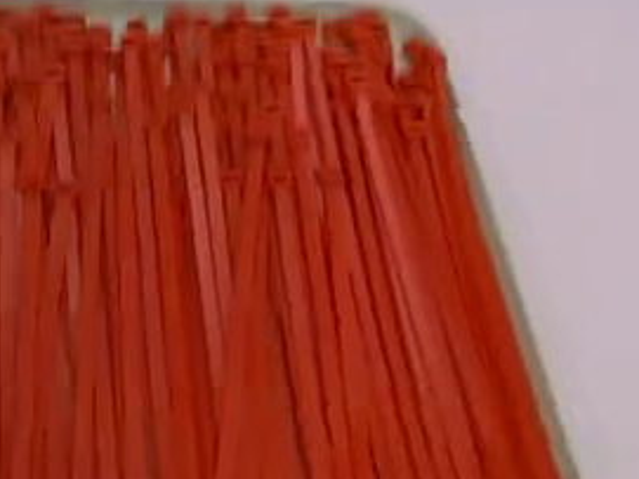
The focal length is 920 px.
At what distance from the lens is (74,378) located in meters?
0.31

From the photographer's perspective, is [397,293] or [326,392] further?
[397,293]

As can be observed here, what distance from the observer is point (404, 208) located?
14.76 inches

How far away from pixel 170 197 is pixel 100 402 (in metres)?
0.09

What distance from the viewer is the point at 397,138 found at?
15.74 inches

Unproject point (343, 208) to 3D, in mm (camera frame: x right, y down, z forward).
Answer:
(10, -12, 369)

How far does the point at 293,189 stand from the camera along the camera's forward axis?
1.225 ft

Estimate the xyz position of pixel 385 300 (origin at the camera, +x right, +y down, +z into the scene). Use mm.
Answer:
(25, 24, 350)

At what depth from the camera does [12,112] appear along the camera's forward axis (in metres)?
0.38

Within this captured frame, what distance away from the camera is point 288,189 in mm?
370

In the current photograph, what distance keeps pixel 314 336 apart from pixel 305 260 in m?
0.03

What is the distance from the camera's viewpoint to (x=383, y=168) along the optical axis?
15.16 inches

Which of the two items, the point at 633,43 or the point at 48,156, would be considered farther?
the point at 633,43

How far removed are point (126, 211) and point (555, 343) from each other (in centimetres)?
17.5

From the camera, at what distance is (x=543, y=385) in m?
0.34

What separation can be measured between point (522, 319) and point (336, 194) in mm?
89

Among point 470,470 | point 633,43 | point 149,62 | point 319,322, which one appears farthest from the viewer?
point 633,43

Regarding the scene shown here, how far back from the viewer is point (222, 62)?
16.26 inches

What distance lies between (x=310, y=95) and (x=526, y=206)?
0.11 meters

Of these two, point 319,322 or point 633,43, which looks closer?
point 319,322

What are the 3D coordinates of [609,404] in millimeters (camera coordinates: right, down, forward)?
(113, 64, 348)

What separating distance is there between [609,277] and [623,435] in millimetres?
74

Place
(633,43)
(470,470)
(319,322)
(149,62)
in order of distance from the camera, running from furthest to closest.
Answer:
(633,43) > (149,62) > (319,322) > (470,470)
